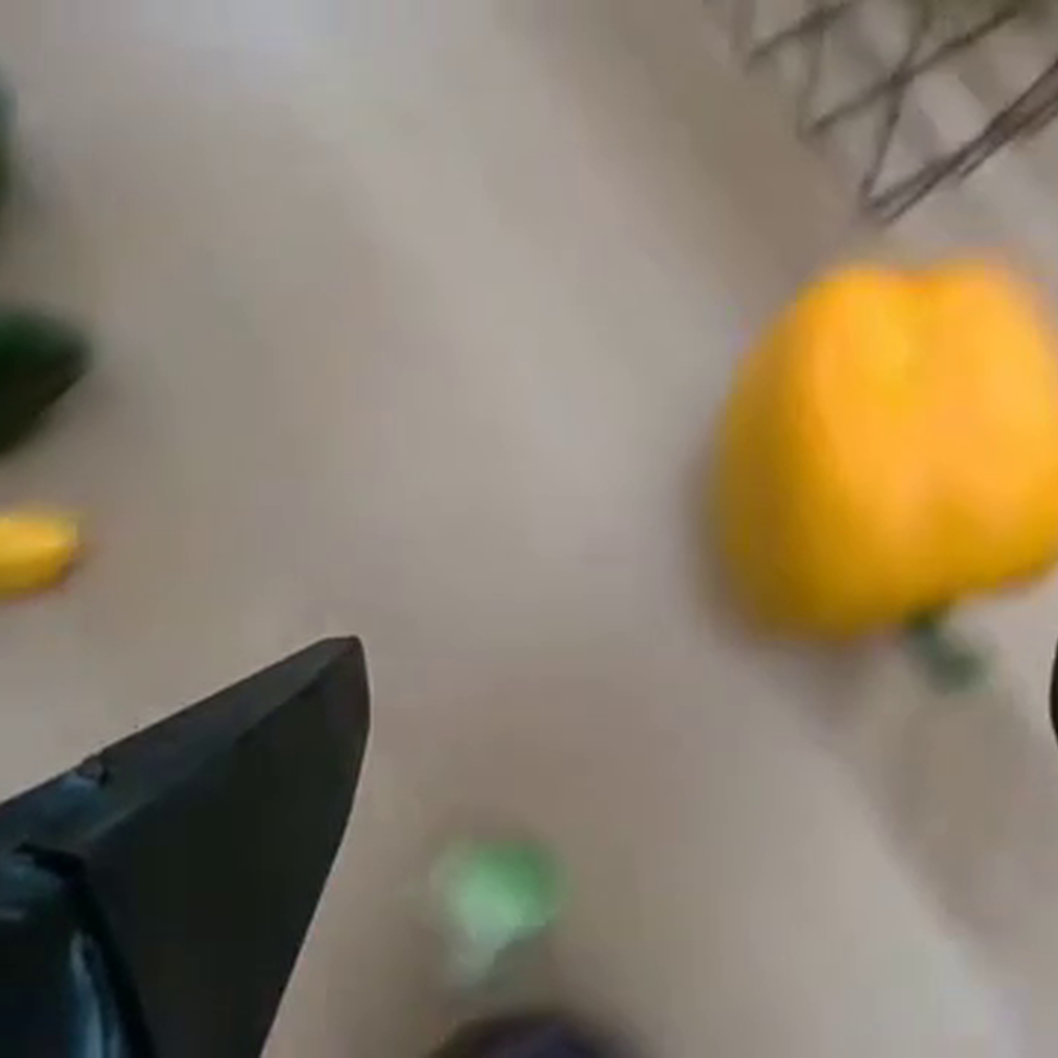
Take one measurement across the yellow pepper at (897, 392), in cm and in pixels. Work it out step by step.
True size ~ 7.5 cm
Edge pixels: (894, 267), (905, 626)
Apparent size = sqrt((905 - 894)**2 + (626 - 267)**2) = 359 px
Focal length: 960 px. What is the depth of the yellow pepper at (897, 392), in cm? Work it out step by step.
Depth = focal length * true size / apparent size = 960 * 7.5 / 359 = 20.1 cm
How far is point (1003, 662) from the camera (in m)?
0.24
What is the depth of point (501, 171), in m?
0.27
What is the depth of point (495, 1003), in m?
0.23
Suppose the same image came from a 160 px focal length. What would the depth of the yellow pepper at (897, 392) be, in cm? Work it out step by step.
Depth = focal length * true size / apparent size = 160 * 7.5 / 359 = 3.3 cm
